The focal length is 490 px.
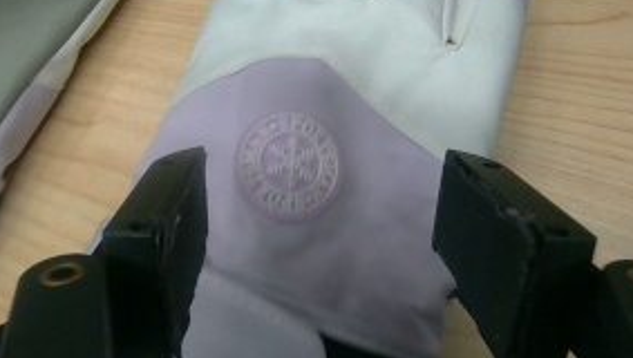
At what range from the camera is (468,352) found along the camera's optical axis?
14.6 centimetres

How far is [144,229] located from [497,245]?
0.181ft

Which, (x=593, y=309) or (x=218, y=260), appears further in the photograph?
(x=218, y=260)

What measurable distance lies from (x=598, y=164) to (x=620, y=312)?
0.118 m

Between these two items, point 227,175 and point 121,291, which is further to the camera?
point 227,175

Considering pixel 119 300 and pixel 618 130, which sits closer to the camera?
pixel 119 300

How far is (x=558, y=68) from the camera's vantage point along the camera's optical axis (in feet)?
0.598

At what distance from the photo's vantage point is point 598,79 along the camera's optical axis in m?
0.179

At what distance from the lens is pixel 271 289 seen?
0.380 ft

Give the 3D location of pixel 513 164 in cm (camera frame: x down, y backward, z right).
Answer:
(-0.5, -16.9, 6.5)

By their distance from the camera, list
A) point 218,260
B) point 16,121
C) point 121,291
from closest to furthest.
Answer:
point 121,291 < point 218,260 < point 16,121

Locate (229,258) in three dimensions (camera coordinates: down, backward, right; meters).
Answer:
(0.020, -0.120, -0.022)

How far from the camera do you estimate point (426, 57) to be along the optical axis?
0.137m

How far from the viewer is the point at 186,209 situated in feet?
0.267

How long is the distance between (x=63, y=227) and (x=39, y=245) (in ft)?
0.035

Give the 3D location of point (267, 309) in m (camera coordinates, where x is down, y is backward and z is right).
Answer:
(0.031, -0.114, -0.012)

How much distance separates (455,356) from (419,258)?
0.047 m

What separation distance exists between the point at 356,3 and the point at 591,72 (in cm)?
9.4

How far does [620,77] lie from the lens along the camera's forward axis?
0.588ft

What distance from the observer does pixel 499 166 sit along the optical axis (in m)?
0.095

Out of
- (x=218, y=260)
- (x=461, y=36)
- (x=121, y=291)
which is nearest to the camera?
(x=121, y=291)

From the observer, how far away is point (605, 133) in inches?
6.73

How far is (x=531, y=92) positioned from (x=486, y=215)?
4.43 inches
